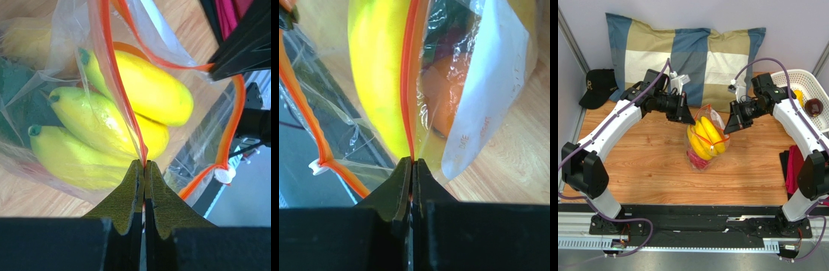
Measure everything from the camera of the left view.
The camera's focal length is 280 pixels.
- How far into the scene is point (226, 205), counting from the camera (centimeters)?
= 61
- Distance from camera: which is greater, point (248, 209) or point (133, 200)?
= point (248, 209)
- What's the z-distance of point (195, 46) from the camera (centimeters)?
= 49
